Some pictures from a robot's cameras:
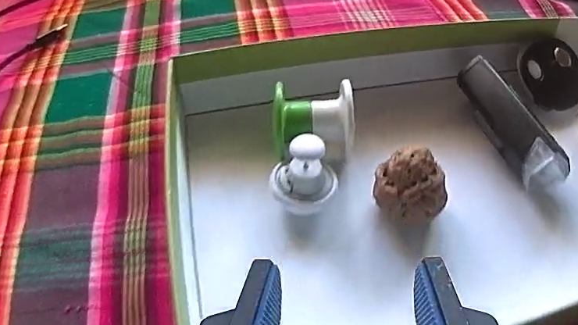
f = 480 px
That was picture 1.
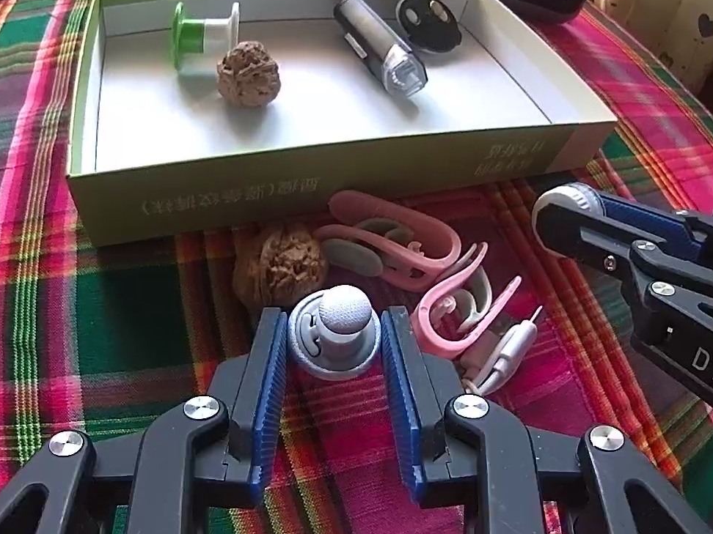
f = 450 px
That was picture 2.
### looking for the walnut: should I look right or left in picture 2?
left

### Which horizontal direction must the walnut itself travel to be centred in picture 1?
left

